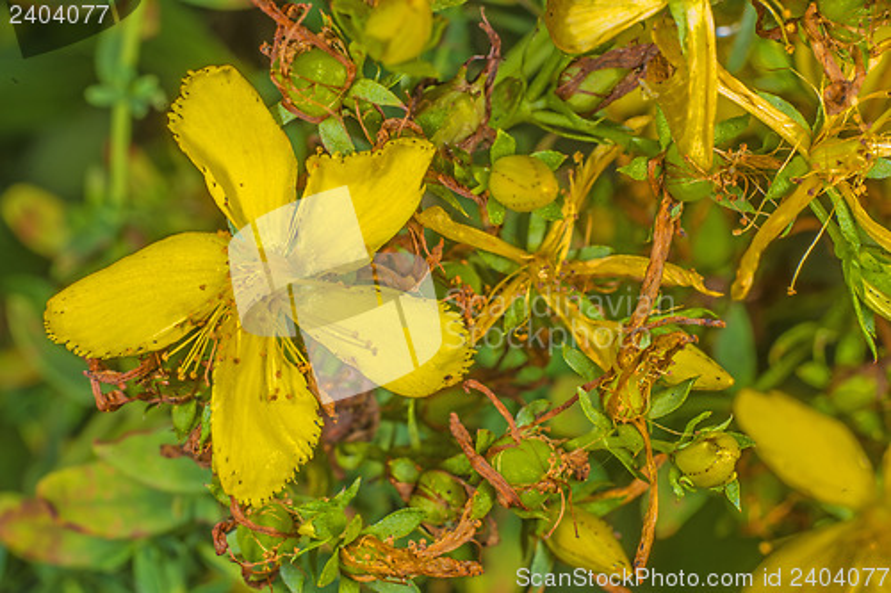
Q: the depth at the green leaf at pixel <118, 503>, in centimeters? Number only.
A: 9
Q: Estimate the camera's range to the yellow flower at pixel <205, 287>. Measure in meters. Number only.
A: 0.07
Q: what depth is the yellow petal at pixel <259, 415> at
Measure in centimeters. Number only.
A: 7
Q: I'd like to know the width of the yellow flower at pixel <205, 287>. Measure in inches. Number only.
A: 1
